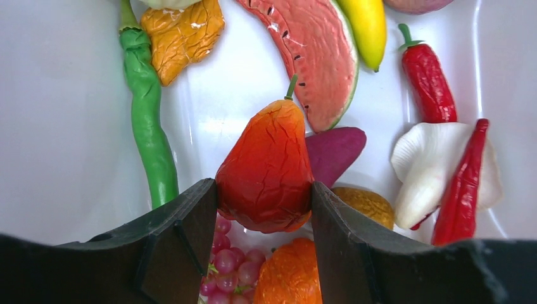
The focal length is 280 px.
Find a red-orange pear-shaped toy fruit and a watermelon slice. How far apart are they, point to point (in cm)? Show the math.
Red-orange pear-shaped toy fruit: pixel (263, 174), depth ≈ 13.7 cm
Watermelon slice: pixel (306, 23), depth ≈ 21.0 cm
Offset in the image plane ≈ 11.5 cm
Depth offset = 21.0 - 13.7 = 7.3 cm
Distance = √(offset in the image plane² + depth offset²) = √(11.5² + 7.3²) = 13.6 cm
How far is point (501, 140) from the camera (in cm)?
19.7
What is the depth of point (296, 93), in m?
0.235
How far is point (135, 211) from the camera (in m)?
0.201
